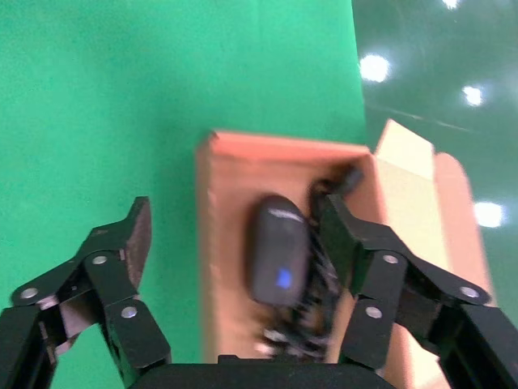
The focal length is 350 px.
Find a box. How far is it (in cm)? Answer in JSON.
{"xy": [410, 196], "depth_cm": 42.9}
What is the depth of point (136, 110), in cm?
34.4
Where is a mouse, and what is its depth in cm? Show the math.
Position in the image: (278, 232)
Endpoints: (276, 305), (281, 195)
Size in the image = √((281 − 276)² + (305 − 195)²) = 110 px
True size ≈ 10.2 cm
Depth = focal length × true size / size in the image = 350 × 10.2 / 110 = 32.5 cm
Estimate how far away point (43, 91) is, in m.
0.315
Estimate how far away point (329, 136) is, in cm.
42.5
